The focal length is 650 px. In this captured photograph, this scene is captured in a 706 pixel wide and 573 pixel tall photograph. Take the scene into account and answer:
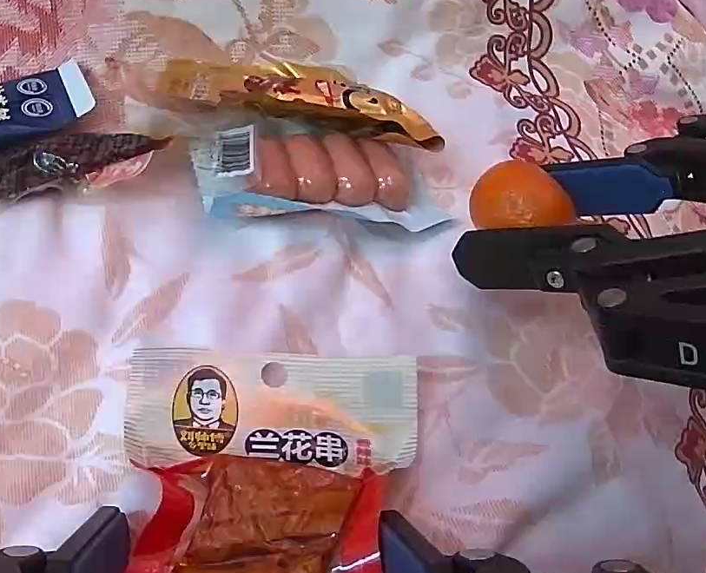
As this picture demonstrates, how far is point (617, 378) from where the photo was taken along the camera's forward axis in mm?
202

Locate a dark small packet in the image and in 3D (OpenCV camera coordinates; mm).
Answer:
(42, 164), at (-103, -44, 199)

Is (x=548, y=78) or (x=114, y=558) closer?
(x=114, y=558)

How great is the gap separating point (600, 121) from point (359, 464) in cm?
23.1

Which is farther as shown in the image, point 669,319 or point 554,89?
point 554,89

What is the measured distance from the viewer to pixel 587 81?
0.315 meters

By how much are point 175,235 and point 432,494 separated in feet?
0.373

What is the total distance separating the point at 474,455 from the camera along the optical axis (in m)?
0.172

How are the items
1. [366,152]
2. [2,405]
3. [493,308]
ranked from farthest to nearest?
[366,152] > [493,308] > [2,405]

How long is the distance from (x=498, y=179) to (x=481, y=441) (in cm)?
7.8

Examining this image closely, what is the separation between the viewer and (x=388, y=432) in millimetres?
168

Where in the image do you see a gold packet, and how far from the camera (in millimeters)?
[302,97], 229 millimeters

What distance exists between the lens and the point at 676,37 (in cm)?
31.6

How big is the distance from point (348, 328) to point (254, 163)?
0.063 metres

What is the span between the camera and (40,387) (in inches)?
6.46

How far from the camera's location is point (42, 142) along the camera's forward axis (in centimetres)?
20.3

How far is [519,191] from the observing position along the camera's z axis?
19.0 cm

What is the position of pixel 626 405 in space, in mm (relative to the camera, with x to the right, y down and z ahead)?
(89, 35, 194)

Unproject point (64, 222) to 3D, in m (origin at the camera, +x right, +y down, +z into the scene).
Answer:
(-0.094, -0.023, 0.198)
